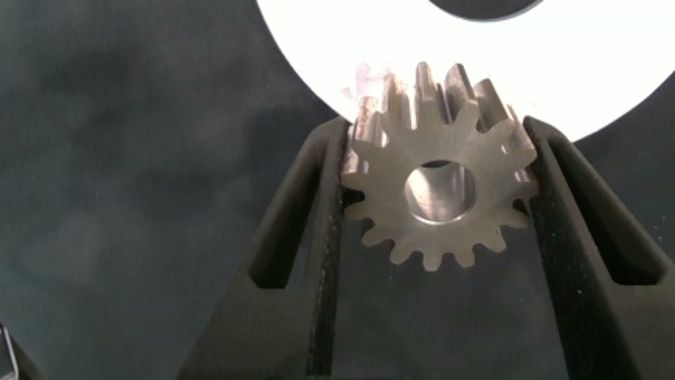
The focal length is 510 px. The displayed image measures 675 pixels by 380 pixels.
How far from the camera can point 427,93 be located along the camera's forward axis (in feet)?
0.335

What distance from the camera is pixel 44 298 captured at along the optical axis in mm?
217

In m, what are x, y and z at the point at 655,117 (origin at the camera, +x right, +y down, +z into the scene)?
(0.101, -0.023, 0.150)

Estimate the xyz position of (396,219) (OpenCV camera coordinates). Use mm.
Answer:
(13, 6, 109)

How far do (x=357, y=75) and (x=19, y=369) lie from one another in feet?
0.916

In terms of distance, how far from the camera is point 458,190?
0.112 metres

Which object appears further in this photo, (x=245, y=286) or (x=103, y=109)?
(x=103, y=109)

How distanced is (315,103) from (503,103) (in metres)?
0.077

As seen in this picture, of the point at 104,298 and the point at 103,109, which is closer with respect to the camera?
the point at 103,109

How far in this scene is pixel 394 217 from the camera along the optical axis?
10.9 centimetres

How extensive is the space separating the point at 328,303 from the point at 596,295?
4.3 cm

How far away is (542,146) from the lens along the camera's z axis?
10.0cm

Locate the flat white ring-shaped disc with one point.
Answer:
(346,3)

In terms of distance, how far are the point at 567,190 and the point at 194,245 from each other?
145mm

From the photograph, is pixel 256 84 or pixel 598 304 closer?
pixel 598 304

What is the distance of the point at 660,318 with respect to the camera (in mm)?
68

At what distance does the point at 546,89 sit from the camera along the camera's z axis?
0.473 ft

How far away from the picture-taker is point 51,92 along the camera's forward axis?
0.580 ft
